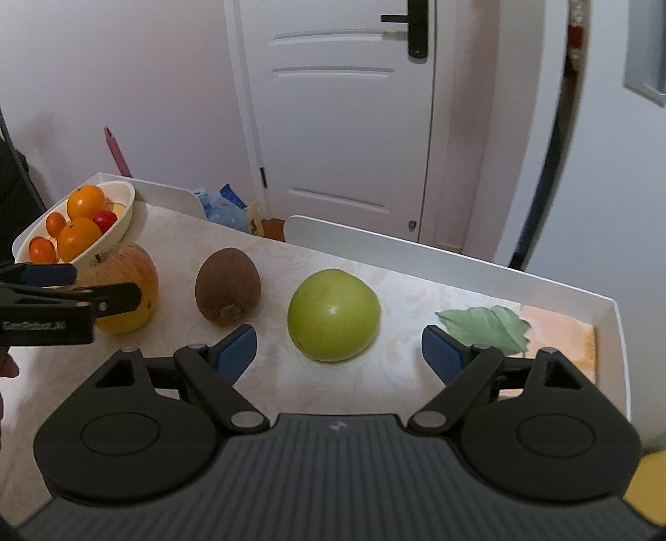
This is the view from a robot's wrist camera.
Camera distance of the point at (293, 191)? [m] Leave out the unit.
1.412

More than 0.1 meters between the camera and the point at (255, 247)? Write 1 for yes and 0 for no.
1

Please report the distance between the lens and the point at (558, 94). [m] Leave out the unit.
0.156

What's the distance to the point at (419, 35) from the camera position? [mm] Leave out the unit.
741

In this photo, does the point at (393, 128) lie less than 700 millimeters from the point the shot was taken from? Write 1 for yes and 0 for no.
0

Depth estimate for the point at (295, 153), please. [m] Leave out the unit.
1.267

